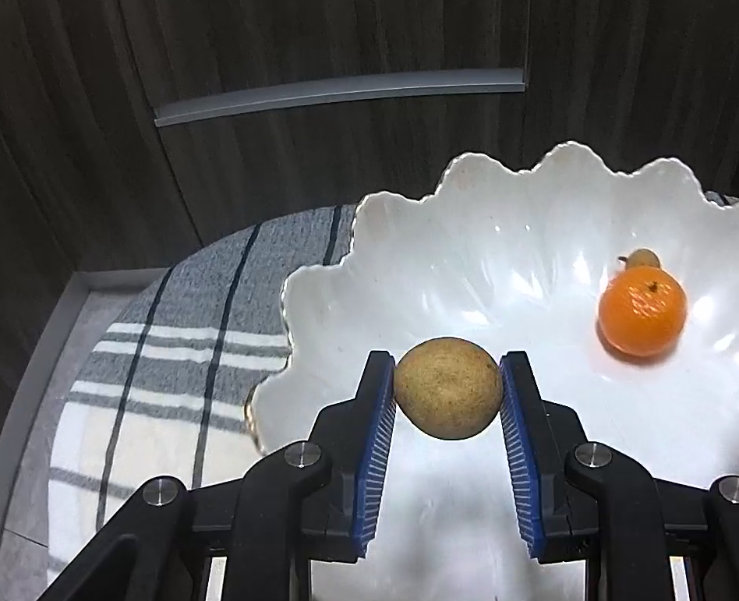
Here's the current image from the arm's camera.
**Question:** Report the depth value at point (201, 429). Tell me briefly.
**Answer:** Maybe 24.4 cm.

**Question:** Point (113, 61): less than 90 cm from camera?
**Answer:** Yes.

**Question:** What's the distance from my viewpoint to point (611, 506)? Tell me briefly.
**Answer:** About 6.2 cm from the camera.

**Question:** What's the camera depth reading for point (703, 66)? Tell me briefly.
**Answer:** Approximately 53.7 cm.

**Question:** Let me check the distance from point (703, 66) to point (687, 506). Tell me briefly.
**Answer:** Approximately 76.1 cm.

**Question:** What's the range from the camera to point (107, 387)? Tell me briefly.
**Answer:** About 26.8 cm from the camera.

**Question:** Point (113, 61) to point (107, 387), how far? Tell me briefly.
**Answer:** Just about 58.2 cm.

